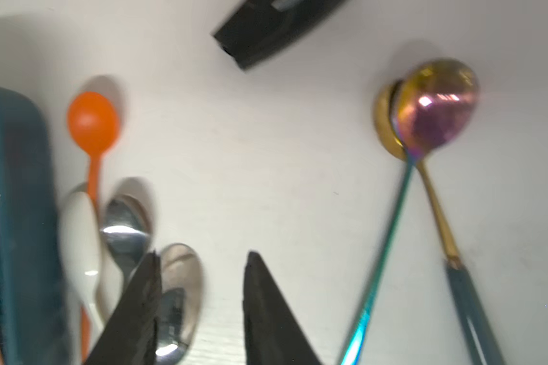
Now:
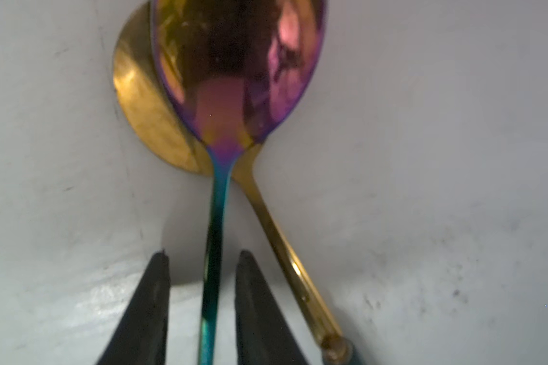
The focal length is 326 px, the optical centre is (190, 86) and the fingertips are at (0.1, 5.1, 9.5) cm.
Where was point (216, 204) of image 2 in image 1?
[406, 177]
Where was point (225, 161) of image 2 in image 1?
[413, 156]
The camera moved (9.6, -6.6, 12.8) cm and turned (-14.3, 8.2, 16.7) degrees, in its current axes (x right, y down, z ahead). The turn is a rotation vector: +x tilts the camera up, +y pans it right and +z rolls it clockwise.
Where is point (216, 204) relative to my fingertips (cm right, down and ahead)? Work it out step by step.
In image 1: (406, 177)
Lens distortion: small
Corrected for the turn = (406, 177) rotated by (14.3, -8.2, -16.7) degrees = (346, 38)
Shift in y = 38 - 204 = -166 px
Pixels from centre = 38 - 86 = -48 px
Depth = (focal length · move down - pixels from centre · move ahead) / shift = (326 · (-6.6) - (-48) · 12.8) / (-166) = (-2151.6 - (-614.4)) / (-166) = -1537.2 / (-166) = 9.3 cm
Right of the camera ≈ 0.7 cm
Down from the camera ≈ 3.1 cm
Offset = (right, down, depth) - fingertips = (0.7, 3.1, 9.3) - (0.1, 5.1, 9.5) = (0.6, -2.0, -0.2) cm
Between the fingers? no
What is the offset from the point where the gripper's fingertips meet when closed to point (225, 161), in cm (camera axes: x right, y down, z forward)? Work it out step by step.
In image 1: (413, 156)
Lens distortion: small
Corrected for the turn = (413, 156) rotated by (14.3, -8.2, -16.7) degrees = (349, 17)
Shift in y = 17 - 161 = -144 px
Pixels from centre = 17 - 86 = -69 px
Depth = (focal length · move down - pixels from centre · move ahead) / shift = (326 · (-6.6) - (-69) · 12.8) / (-144) = (-2151.6 - (-883.2)) / (-144) = -1268.4 / (-144) = 8.8 cm
Right of the camera = (x - centre x) · depth / focal length = (225 - 190) · 8.8 / 326 = 0.9 cm
Down from the camera = (y - centre y) · depth / focal length = (161 - 86) · 8.8 / 326 = 2.0 cm
Offset = (right, down, depth) - fingertips = (0.9, 2.0, 8.8) - (0.1, 5.1, 9.5) = (0.8, -3.1, -0.7) cm
Between the fingers? no
